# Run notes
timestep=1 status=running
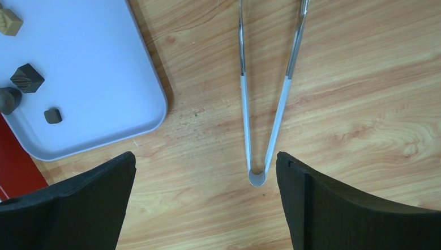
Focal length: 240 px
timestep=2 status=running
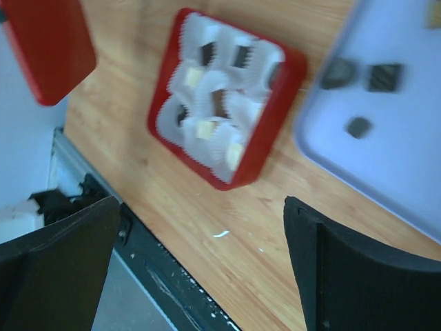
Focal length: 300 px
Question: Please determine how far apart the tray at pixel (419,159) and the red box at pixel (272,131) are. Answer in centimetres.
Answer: 15.0

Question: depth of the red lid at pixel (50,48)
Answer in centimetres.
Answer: 35.5

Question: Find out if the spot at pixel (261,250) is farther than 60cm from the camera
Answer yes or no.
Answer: no

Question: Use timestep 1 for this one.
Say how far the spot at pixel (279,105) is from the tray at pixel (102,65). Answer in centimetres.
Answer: 21.0

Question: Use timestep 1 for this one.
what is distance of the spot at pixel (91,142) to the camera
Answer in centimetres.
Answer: 31.8

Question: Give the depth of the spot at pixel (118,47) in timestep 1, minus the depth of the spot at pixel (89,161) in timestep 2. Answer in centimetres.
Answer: -43.5

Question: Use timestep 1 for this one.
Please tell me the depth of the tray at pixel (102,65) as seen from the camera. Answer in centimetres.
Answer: 28.1

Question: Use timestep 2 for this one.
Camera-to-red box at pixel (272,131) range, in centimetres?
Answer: 35.5

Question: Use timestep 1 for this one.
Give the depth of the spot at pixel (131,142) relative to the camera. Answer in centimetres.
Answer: 31.5

